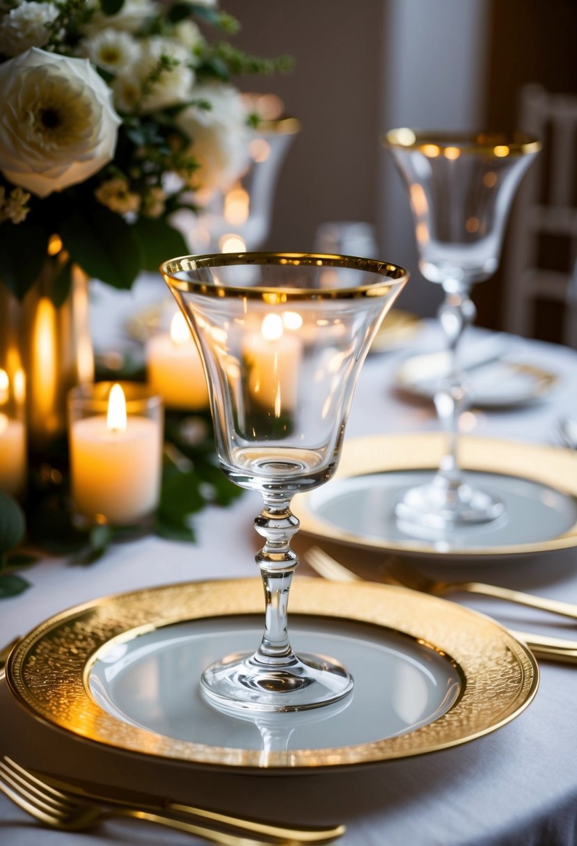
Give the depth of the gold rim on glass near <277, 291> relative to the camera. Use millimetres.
614

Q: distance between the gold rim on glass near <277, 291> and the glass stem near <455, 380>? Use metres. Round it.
0.34

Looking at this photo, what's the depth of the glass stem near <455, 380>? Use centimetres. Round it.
94

